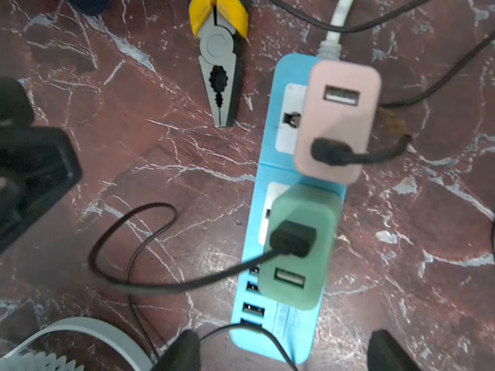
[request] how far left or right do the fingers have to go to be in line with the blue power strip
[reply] Right 3 mm.
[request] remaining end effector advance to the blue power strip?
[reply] About 50 mm.
